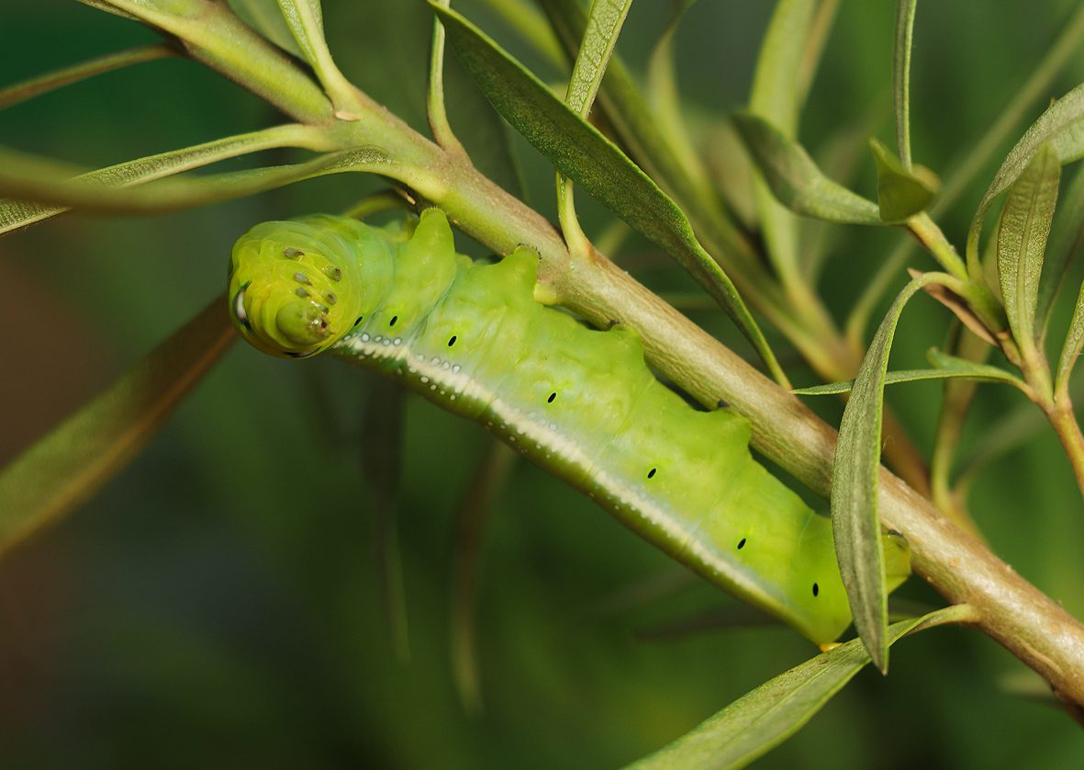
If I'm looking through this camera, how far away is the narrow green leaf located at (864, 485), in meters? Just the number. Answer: 0.116
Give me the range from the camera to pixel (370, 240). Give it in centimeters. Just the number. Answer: 16.0
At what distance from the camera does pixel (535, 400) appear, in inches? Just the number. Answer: 6.7
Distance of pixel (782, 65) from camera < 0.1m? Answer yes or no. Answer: no
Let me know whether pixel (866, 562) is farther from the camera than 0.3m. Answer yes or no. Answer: no
